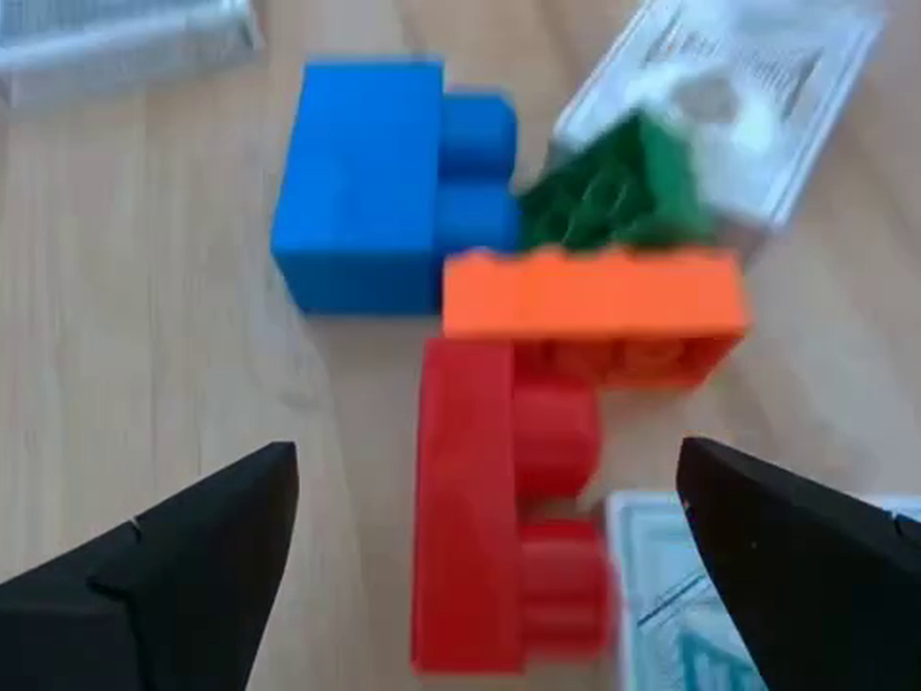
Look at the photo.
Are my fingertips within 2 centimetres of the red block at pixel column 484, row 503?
Yes

